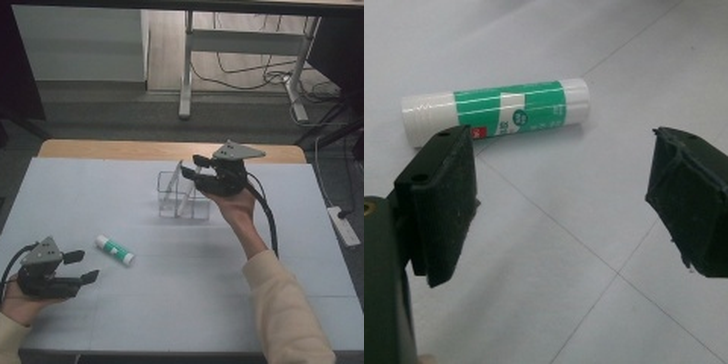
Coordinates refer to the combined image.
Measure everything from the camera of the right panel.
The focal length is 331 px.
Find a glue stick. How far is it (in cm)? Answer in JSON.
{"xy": [496, 111], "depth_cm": 16.5}
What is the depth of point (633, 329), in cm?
13.7
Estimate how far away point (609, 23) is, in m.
0.255
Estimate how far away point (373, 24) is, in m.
0.223
